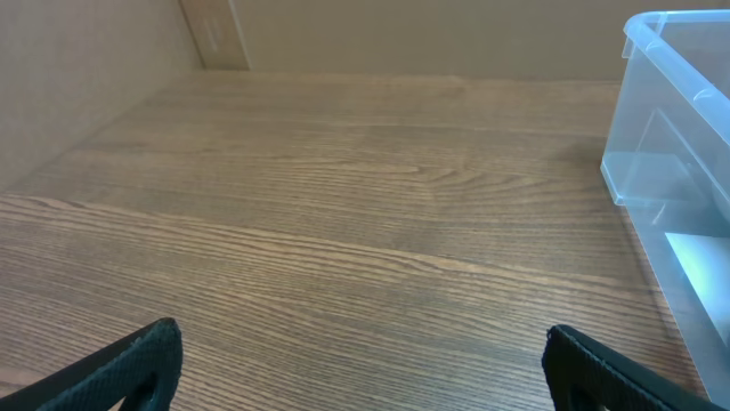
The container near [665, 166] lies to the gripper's right.
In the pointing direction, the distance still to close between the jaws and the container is 16.7 cm.
